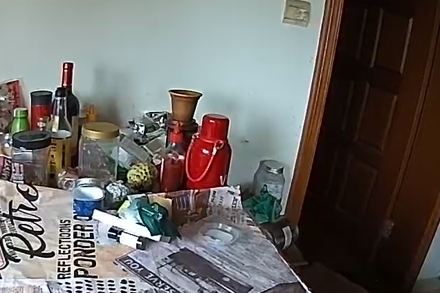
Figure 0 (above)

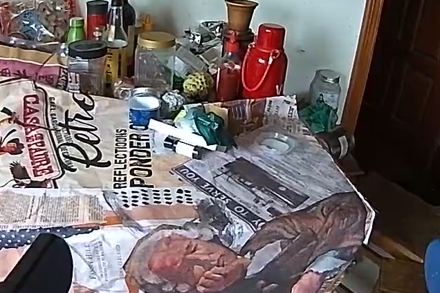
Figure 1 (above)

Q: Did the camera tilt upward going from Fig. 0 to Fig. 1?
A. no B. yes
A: A
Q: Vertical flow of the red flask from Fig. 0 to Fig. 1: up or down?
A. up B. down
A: A
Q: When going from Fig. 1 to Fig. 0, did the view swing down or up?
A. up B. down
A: A
